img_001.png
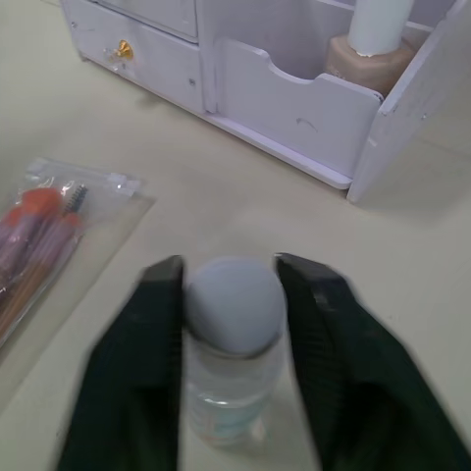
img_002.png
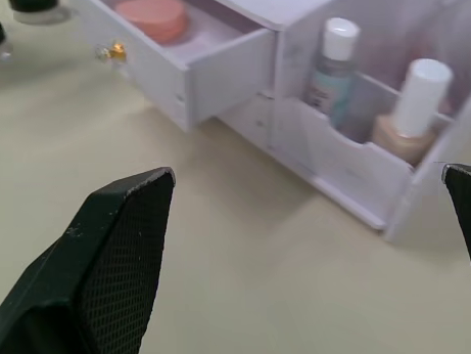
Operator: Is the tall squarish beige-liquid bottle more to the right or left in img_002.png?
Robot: Right
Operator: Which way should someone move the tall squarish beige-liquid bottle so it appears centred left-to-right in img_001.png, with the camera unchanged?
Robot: Left
